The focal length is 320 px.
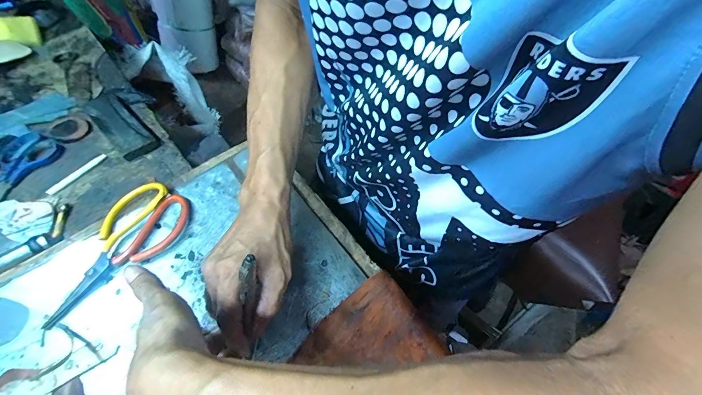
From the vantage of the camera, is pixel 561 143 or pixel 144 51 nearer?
pixel 561 143

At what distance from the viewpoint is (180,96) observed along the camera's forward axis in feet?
2.90

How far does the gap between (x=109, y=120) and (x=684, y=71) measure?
0.64m

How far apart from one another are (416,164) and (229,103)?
1.80 metres

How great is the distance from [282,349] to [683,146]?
342mm

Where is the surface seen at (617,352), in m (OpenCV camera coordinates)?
(0.099, 0.058, 0.120)

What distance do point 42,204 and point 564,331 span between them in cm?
123.3

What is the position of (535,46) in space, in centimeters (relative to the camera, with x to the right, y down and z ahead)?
(9.4, -7.7, 16.6)

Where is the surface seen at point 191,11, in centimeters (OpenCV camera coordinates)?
(-86.2, -100.5, 175.0)

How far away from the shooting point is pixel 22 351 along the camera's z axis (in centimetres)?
32.8

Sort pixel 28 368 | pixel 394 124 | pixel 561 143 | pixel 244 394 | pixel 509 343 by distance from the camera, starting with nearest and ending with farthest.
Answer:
pixel 244 394 → pixel 561 143 → pixel 394 124 → pixel 28 368 → pixel 509 343

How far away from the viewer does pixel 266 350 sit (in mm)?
336

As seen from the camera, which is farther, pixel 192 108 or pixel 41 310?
pixel 192 108

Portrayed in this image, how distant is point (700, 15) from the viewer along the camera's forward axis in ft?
0.36

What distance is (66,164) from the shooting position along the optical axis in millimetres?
481

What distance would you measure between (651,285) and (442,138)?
14.2 centimetres

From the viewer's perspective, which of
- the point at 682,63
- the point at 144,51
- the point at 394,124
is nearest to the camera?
the point at 682,63

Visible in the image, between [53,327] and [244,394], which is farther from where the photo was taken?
[53,327]

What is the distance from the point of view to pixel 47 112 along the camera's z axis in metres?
0.56

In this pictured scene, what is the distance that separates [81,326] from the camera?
1.114ft

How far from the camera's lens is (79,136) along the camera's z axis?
51.1 centimetres

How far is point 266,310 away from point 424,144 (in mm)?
201

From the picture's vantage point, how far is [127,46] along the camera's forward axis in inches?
33.49
